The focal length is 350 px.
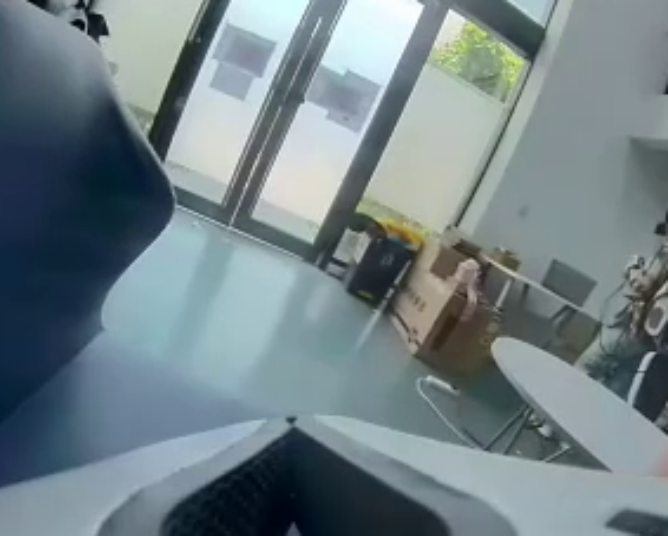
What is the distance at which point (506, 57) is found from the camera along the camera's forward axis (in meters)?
2.766

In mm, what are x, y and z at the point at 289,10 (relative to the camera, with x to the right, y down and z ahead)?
(-305, -2017, 2389)

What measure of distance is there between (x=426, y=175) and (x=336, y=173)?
0.776 m

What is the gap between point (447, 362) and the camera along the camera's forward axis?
2348 mm

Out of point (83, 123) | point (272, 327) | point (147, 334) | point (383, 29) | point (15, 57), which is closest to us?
point (15, 57)

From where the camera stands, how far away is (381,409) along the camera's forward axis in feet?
5.378

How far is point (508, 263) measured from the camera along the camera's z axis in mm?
2678

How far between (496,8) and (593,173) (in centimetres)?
168.3

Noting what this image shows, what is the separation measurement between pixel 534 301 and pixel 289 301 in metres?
1.995

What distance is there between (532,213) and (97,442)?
10.900 ft

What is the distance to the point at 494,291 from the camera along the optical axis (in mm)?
2607

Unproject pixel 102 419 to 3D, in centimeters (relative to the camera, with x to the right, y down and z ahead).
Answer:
(-26.6, 18.4, 35.5)

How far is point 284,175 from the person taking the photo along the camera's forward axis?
2.829 meters

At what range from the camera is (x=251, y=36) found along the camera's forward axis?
241.4cm

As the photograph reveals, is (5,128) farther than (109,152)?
No

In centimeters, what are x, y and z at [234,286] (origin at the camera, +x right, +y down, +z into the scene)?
(-58.2, 11.6, 205.5)

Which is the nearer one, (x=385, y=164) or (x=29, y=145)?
(x=29, y=145)

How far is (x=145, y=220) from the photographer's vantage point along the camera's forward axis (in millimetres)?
440

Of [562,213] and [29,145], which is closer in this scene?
[29,145]

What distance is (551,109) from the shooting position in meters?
2.654

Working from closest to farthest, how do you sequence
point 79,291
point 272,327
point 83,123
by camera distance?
point 83,123 < point 79,291 < point 272,327

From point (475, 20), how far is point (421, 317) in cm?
250.6

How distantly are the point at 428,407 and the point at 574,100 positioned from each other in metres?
2.786
